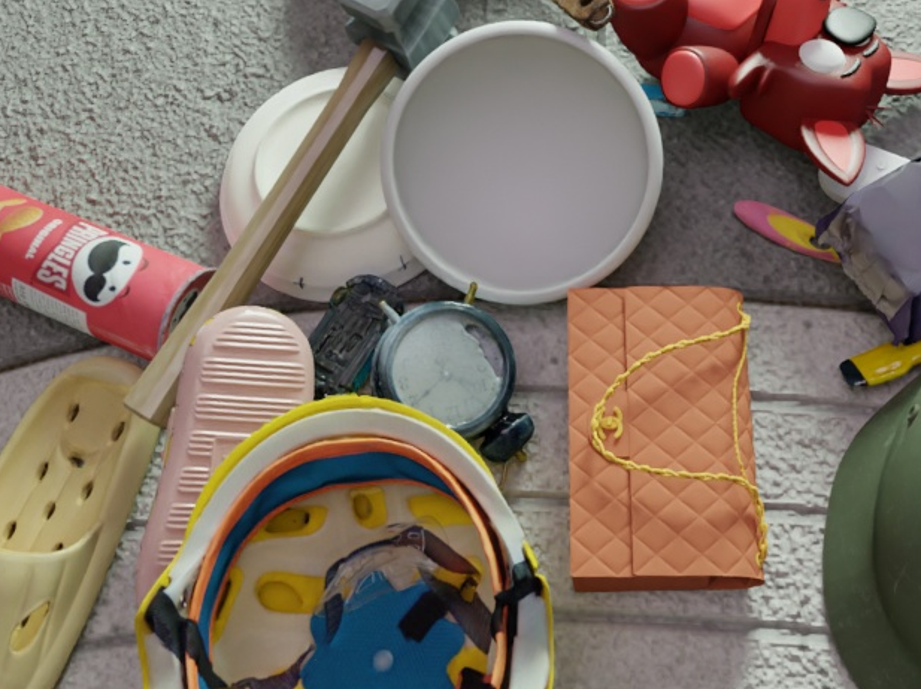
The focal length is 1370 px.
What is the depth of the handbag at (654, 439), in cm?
79.8
